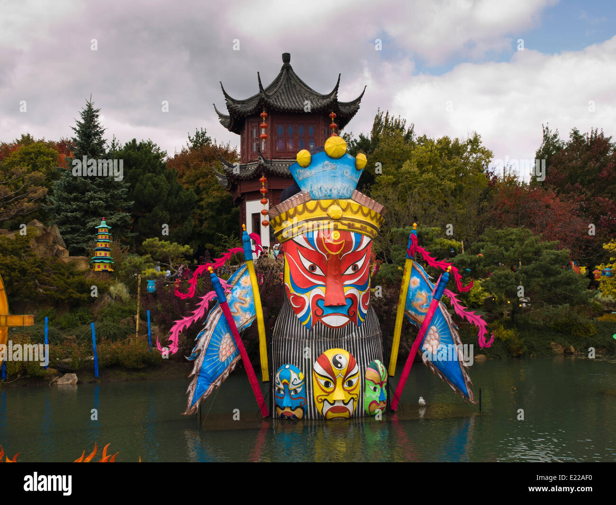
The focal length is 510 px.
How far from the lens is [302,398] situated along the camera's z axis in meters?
7.95

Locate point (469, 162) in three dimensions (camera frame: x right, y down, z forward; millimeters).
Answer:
(8728, -4830, 27594)

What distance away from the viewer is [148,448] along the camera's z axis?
731cm

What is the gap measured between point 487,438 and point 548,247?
439 inches

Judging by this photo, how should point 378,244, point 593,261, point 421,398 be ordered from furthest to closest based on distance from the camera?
point 593,261 → point 378,244 → point 421,398

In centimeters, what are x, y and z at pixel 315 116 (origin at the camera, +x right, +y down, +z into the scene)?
(34, -631, 2381)

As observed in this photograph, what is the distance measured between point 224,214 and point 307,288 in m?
20.2

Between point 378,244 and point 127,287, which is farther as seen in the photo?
point 378,244

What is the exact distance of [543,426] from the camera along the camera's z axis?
830cm

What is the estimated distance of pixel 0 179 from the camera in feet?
65.1

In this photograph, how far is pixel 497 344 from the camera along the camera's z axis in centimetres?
1705

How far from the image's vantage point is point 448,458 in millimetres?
6598

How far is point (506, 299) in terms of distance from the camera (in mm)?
16812

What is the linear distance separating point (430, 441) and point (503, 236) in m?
12.2

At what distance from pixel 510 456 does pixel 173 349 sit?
4.96 meters

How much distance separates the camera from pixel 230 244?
25094 millimetres

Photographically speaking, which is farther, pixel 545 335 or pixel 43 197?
pixel 43 197

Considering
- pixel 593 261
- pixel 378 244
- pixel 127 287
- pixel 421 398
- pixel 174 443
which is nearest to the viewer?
pixel 174 443

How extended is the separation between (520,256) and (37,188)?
17981 mm

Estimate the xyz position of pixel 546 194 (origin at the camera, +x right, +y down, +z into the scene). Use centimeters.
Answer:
(1210, -296, 2595)

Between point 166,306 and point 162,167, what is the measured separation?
1386cm

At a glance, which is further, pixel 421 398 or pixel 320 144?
pixel 320 144

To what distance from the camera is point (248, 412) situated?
30.3 feet
